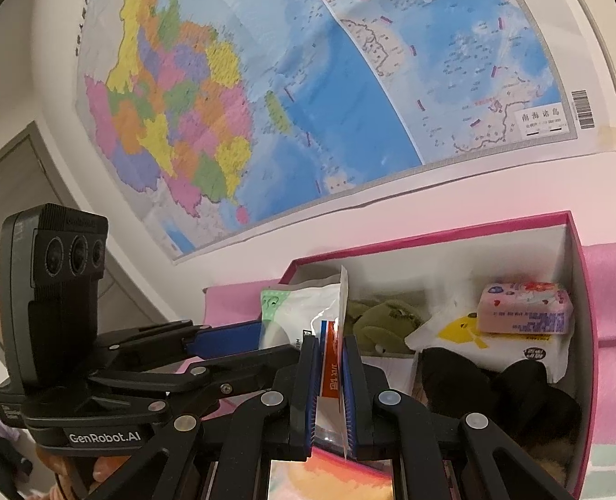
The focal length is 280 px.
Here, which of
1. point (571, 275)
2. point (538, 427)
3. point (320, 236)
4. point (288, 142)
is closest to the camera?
point (538, 427)

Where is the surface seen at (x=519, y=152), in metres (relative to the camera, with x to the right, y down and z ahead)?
(0.152, -0.076, 0.155)

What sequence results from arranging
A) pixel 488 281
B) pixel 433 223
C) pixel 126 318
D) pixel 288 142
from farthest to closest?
pixel 126 318 > pixel 288 142 > pixel 433 223 > pixel 488 281

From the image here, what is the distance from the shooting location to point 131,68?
0.318 m

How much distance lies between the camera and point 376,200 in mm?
266

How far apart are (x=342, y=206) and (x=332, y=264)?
6.1 centimetres

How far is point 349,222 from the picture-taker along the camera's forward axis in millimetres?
305

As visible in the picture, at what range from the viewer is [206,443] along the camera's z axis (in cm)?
5.9

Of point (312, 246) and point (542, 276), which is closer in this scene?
point (542, 276)

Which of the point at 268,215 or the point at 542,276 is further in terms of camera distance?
the point at 268,215

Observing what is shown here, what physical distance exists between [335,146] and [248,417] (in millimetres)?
233

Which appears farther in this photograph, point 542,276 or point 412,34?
point 542,276

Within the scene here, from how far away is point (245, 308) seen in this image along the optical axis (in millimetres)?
527

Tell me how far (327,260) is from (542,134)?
0.234 m

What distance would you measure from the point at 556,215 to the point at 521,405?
0.123m

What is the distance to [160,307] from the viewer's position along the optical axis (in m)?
1.391

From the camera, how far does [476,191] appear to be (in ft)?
0.651

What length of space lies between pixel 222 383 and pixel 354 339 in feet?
0.188

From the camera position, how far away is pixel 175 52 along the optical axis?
0.261 meters

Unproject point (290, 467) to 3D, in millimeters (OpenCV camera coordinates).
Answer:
(-17, 160, 163)

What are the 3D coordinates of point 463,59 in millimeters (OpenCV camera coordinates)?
(101, -133, 138)

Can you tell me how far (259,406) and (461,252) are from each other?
7.57 inches

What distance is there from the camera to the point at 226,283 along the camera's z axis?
62.9 centimetres
